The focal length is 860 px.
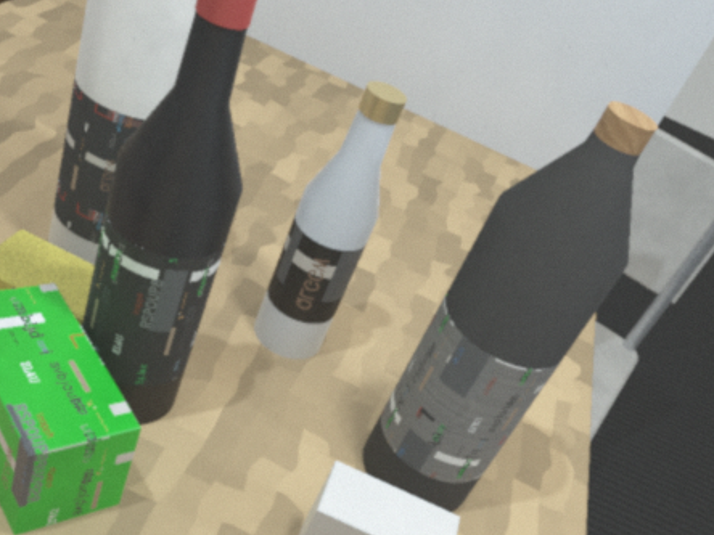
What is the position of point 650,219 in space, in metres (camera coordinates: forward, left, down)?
(1.618, -0.545, -0.088)

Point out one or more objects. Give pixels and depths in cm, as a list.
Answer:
- bottle [512, 314]: 51.7 cm

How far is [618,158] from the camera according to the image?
1.593 feet

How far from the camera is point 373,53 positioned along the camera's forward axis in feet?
3.90

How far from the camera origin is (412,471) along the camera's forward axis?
59.8cm

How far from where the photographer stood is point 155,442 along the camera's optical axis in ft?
1.91

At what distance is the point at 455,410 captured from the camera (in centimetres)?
56.1

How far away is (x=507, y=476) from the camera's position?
2.247ft

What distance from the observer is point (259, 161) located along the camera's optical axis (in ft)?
3.12

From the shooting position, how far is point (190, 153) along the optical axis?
18.92 inches

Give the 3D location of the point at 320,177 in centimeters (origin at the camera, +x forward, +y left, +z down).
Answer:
(63.7, 2.7, -6.6)
